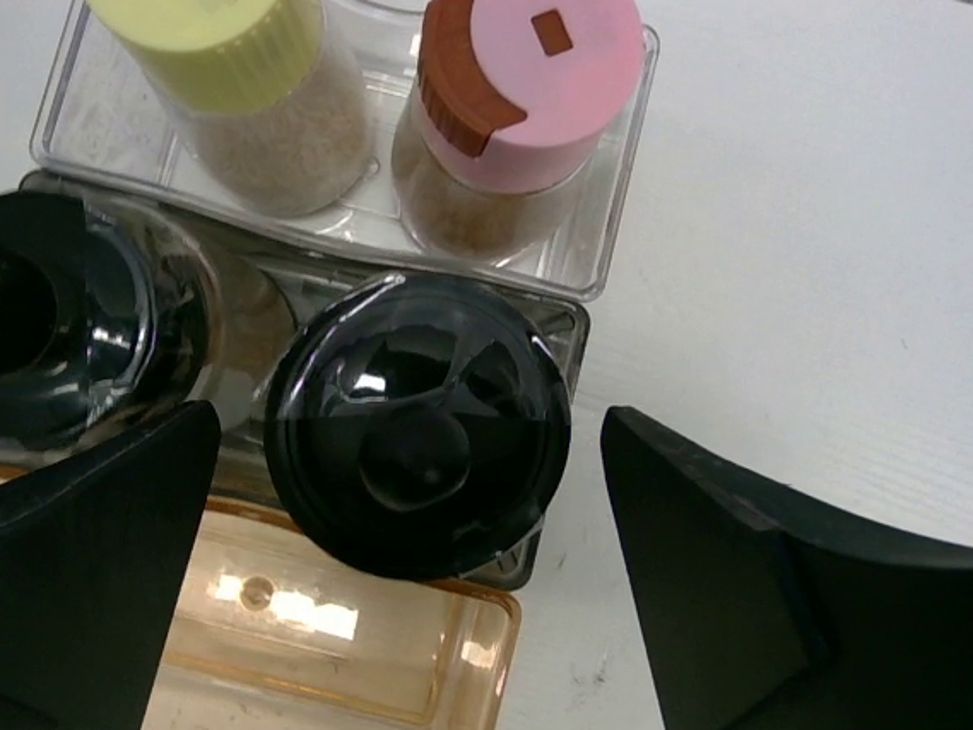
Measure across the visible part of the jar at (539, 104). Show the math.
Physical size ≈ 4.2 cm
Edges: (417, 74), (611, 122)
Apparent size = sqrt((611 - 417)^2 + (122 - 74)^2) = 200 px
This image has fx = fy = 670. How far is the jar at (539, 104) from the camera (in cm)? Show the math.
Distance from the camera = focal length * physical size / apparent size = 670 * 4.2 / 200 = 14.1 cm
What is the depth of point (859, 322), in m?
0.248
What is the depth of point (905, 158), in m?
0.251
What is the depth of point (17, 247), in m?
0.126
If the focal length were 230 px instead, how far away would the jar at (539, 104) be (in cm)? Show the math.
Distance from the camera = focal length * physical size / apparent size = 230 * 4.2 / 200 = 4.8 cm
